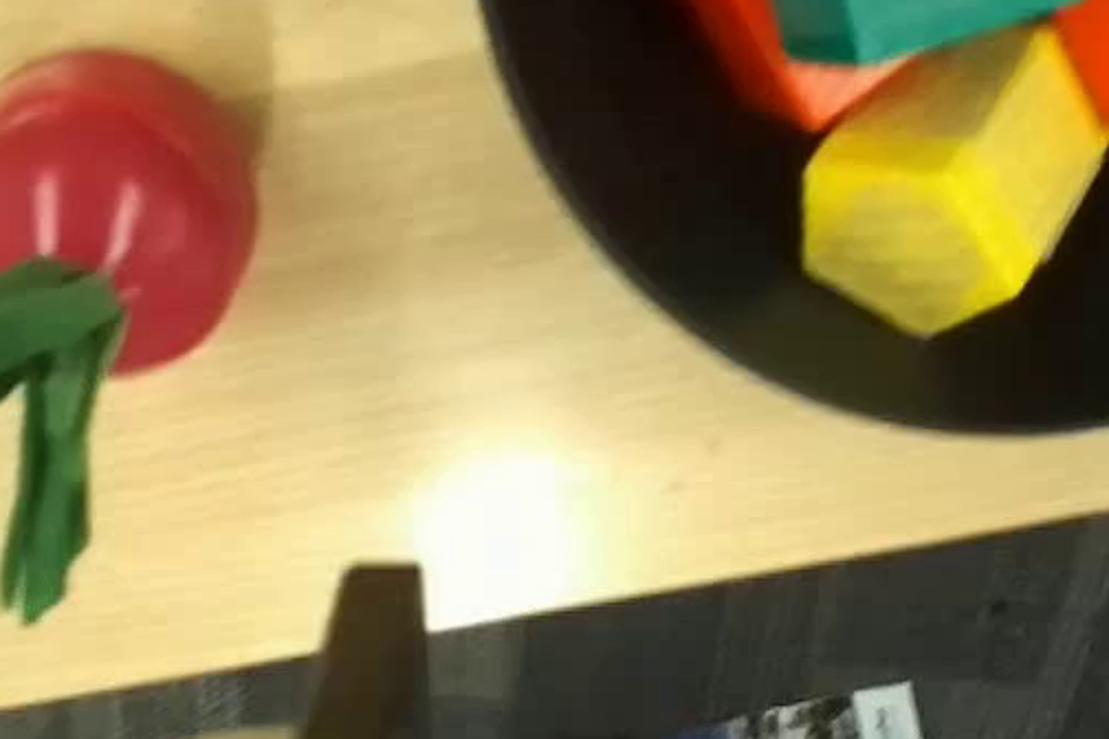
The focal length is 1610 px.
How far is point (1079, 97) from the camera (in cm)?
27.0
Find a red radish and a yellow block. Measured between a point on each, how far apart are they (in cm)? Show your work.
Red radish: pixel (102, 181), depth ≈ 26.1 cm
Yellow block: pixel (951, 174), depth ≈ 24.9 cm
Offset in the image plane ≈ 13.5 cm
Depth offset = 26.1 - 24.9 = 1.2 cm
Total distance = sqrt(offset in the image plane^2 + depth offset^2) = sqrt(13.5^2 + 1.2^2) = 13.6 cm
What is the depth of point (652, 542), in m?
0.356
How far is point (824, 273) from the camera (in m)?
0.282
